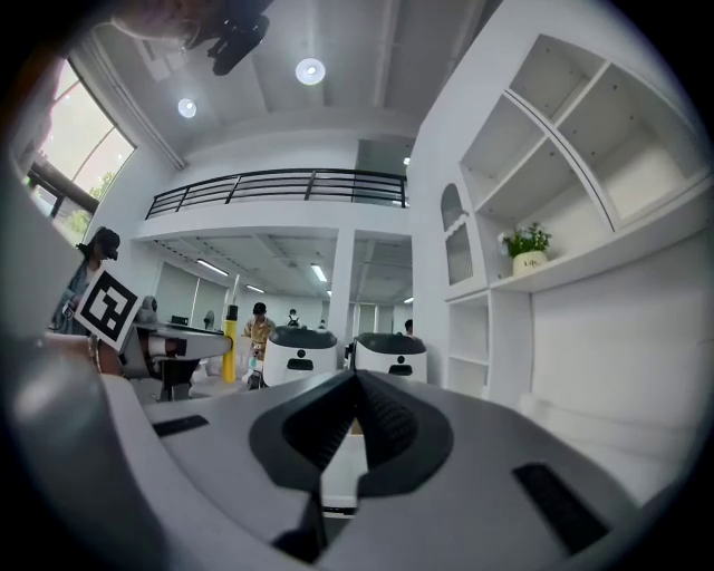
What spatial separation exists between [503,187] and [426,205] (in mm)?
1439

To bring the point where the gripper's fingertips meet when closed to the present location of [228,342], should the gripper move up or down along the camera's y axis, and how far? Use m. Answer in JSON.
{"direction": "down", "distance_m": 0.027}

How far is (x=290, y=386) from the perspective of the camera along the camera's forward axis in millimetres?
78

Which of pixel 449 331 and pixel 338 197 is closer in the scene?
pixel 449 331

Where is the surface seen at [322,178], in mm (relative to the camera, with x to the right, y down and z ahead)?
(-638, -1877, 2594)

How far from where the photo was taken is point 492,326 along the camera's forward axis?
0.457 meters

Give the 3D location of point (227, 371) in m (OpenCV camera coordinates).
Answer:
(-0.193, 0.125, 0.190)

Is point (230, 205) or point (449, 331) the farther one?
point (230, 205)

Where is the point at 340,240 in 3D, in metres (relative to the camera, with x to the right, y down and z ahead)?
(-0.244, -0.602, 2.134)

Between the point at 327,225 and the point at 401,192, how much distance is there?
1.524 meters

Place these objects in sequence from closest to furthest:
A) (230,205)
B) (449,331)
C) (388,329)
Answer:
(449,331) → (230,205) → (388,329)

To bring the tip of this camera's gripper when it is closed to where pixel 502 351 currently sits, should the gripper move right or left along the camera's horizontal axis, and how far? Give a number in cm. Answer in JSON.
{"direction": "right", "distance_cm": 48.4}

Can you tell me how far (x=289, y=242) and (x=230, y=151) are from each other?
3.138 m

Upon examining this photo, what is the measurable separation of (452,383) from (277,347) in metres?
1.027

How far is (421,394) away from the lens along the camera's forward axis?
0.238ft

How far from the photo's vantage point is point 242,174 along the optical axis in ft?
8.490

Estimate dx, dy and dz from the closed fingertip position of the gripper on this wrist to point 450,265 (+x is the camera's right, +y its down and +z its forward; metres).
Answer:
(0.440, -0.150, 0.632)

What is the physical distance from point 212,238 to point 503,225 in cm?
448.1

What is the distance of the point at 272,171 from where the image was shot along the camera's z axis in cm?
263.0

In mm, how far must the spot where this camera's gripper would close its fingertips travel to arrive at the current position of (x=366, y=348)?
1090

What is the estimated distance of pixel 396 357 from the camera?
41.40 inches

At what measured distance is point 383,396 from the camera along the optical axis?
78 millimetres

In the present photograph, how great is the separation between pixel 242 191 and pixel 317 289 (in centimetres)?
357.3

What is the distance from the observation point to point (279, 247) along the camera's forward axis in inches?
129.22

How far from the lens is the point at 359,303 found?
5717 millimetres

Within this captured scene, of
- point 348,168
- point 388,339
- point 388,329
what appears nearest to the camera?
point 388,339

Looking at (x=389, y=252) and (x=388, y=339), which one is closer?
(x=388, y=339)
